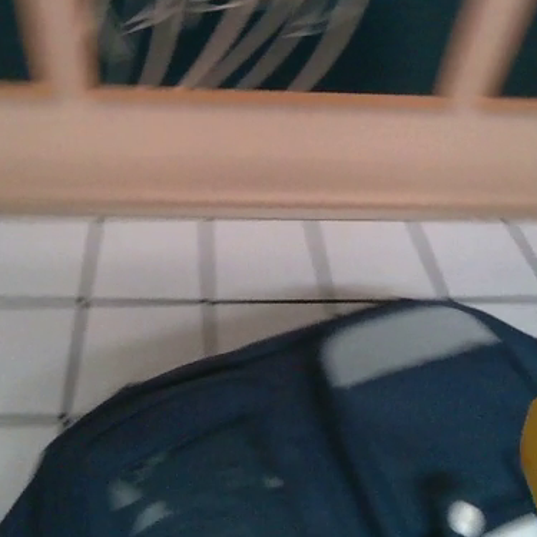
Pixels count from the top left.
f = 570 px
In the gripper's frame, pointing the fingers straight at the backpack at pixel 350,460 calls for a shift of 2.2 inches right and 6.3 inches down.
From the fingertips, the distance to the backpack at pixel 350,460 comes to 8.5 inches.
